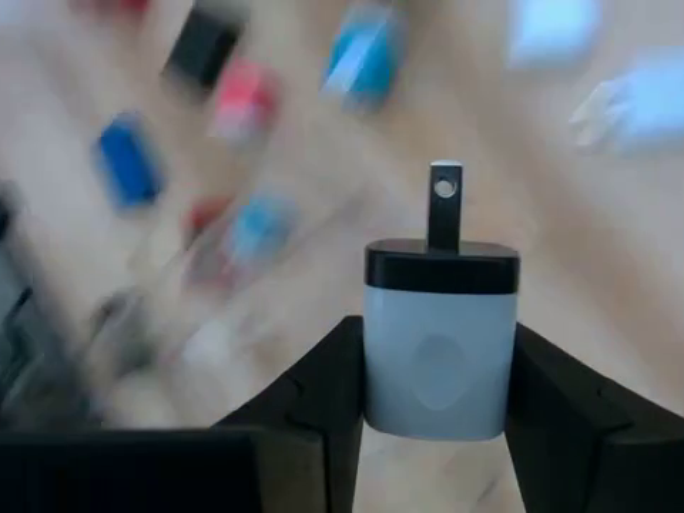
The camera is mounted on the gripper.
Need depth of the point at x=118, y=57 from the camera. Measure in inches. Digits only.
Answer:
15.3
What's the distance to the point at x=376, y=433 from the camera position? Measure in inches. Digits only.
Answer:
11.9
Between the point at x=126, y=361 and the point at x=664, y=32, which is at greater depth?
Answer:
point at x=126, y=361
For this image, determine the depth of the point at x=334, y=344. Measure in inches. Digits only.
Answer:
3.5
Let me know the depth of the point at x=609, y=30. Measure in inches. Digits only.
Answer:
9.1
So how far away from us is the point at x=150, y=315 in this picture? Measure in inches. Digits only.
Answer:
15.1
